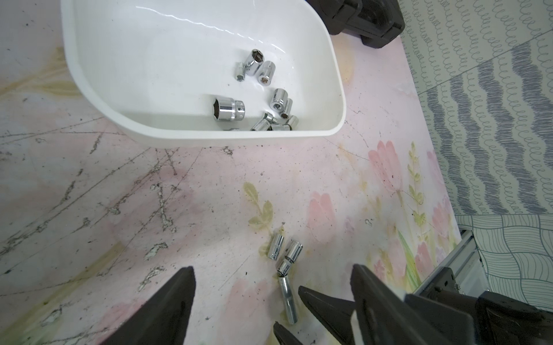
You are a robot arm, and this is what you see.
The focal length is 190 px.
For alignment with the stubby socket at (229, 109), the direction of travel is left.
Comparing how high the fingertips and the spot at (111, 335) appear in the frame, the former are higher.
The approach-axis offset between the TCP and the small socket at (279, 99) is 0.20 meters.
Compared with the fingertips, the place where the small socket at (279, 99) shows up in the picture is higher.
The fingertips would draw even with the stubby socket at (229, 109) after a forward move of 0.15 meters.
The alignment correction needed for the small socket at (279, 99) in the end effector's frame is 0.01 meters right and 0.05 meters up.
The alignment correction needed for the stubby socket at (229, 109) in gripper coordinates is 0.05 meters left and 0.05 meters up.
